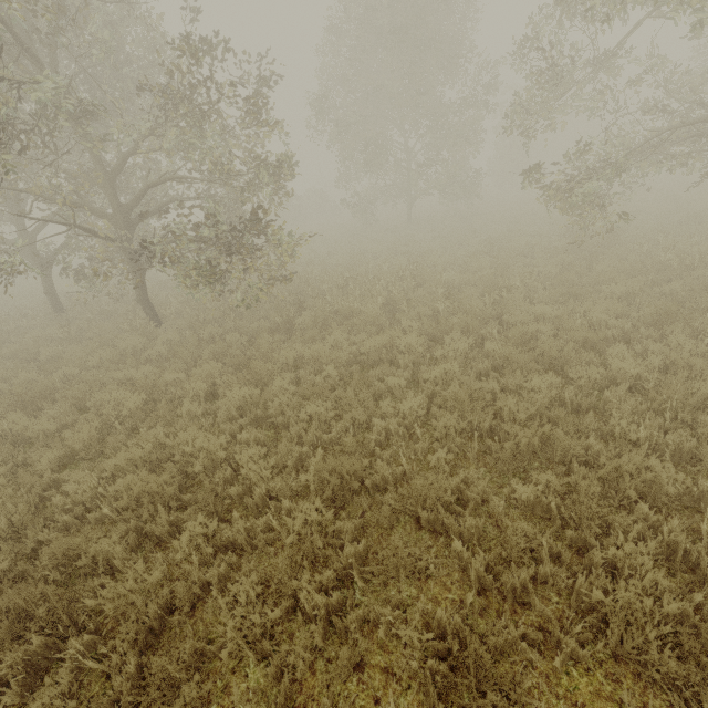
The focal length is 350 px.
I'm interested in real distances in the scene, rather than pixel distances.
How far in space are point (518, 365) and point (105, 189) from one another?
11323 millimetres

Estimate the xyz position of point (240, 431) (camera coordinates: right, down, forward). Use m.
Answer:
(-2.00, 1.38, 6.25)

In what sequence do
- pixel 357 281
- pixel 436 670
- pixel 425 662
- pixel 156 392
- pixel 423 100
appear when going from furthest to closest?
pixel 423 100 > pixel 357 281 > pixel 156 392 > pixel 425 662 > pixel 436 670

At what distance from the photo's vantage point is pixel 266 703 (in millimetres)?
2934

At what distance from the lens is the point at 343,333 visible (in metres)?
8.28

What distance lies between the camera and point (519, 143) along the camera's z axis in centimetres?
2744

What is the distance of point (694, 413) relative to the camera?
4.67 m

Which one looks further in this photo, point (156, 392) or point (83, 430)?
point (156, 392)

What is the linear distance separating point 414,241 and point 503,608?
15138 mm

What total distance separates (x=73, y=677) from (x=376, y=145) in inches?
825

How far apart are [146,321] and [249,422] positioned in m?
6.62

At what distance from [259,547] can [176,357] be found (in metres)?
6.01

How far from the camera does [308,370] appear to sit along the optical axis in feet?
23.8

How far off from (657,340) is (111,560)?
912 cm

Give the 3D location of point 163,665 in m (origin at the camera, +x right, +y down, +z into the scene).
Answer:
(-1.59, 2.60, 2.95)

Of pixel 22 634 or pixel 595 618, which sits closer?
pixel 595 618

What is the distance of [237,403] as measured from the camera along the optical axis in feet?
20.9

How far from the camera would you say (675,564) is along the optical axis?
3328 millimetres

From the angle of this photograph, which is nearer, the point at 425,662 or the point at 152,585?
the point at 425,662

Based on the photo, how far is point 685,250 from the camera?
9.94 metres

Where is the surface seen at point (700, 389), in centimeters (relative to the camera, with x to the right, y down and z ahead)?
(497, 52, 508)

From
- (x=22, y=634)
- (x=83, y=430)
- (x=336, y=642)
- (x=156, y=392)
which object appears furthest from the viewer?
(x=156, y=392)

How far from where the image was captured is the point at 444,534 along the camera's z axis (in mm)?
3891
